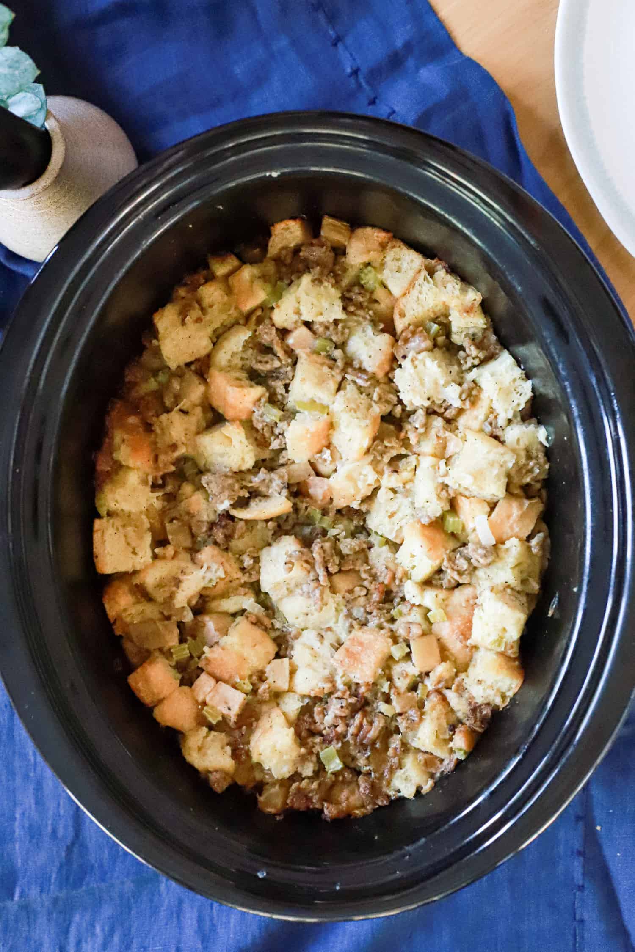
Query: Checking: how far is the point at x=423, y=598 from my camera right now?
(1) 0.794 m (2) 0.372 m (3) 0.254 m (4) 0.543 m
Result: (4) 0.543 m
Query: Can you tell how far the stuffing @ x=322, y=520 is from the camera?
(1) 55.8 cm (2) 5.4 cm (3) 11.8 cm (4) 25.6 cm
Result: (1) 55.8 cm
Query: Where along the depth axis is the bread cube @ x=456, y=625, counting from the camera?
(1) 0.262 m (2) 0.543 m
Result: (2) 0.543 m
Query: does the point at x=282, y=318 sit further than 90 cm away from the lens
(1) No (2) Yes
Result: (1) No
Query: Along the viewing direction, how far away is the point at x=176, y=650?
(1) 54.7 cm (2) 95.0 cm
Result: (1) 54.7 cm
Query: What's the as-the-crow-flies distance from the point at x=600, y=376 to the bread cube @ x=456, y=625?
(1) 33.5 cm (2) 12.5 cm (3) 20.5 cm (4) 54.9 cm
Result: (2) 12.5 cm
